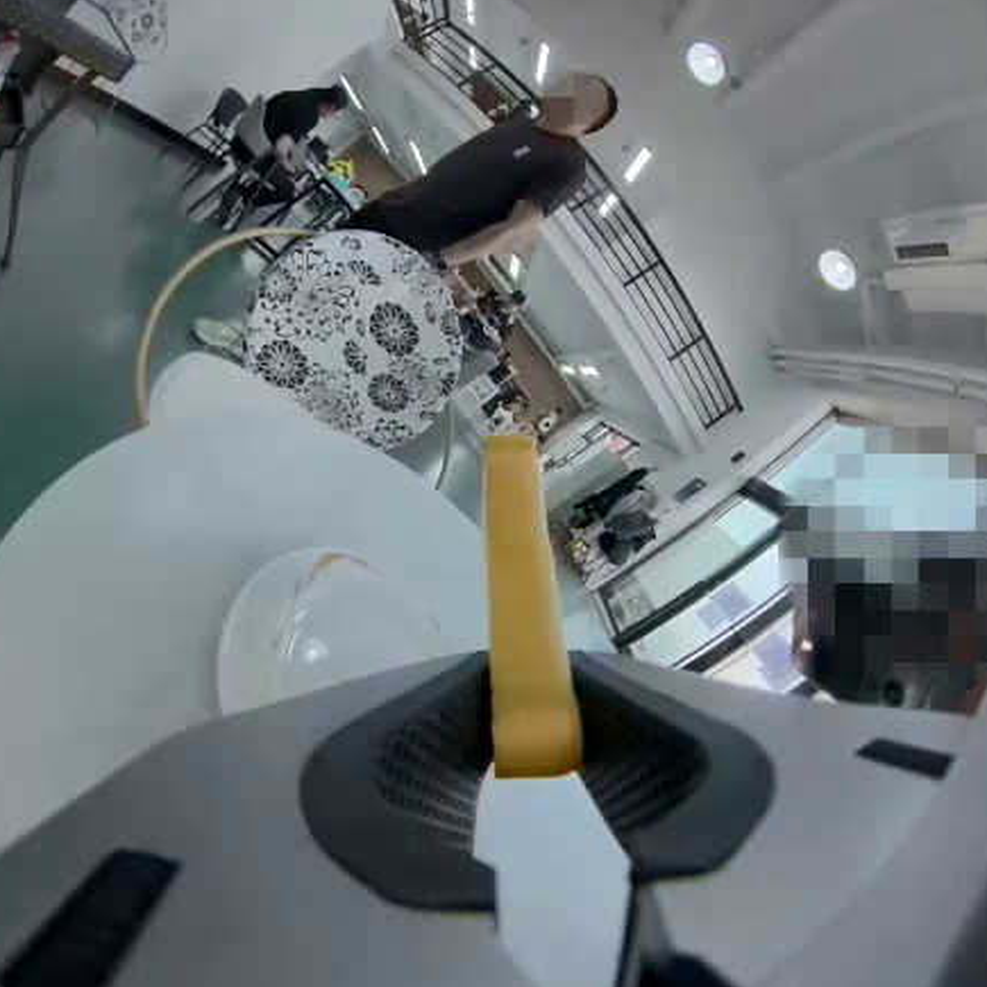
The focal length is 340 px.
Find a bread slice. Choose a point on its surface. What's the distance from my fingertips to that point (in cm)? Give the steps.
Where the fingertips would meet: pixel (541, 646), depth ≈ 11.0 cm
Bread slice: pixel (513, 570), depth ≈ 10.8 cm
Ahead = object depth − fingertip depth = 10.8 − 11.0 = -0.2 cm
Right of the fingertips ≈ -0.9 cm
Down from the fingertips ≈ -2.7 cm
Straight-line distance = √(ahead² + right² + down²) = √((-0.2)² + (-0.9)² + (-2.7)²) = 2.9 cm
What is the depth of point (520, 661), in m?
0.094
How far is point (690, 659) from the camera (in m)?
3.265
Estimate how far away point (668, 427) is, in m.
5.201
